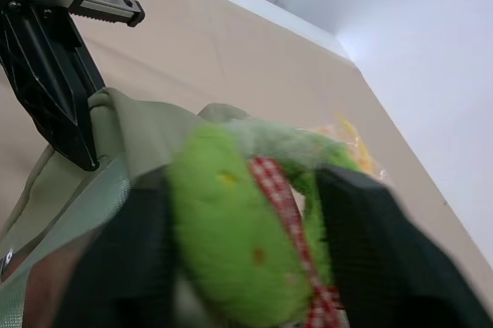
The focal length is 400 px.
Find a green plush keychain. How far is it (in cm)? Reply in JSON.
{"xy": [239, 256], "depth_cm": 8.1}
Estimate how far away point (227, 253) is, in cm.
8.1
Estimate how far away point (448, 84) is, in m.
0.633
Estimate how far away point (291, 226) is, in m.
0.088
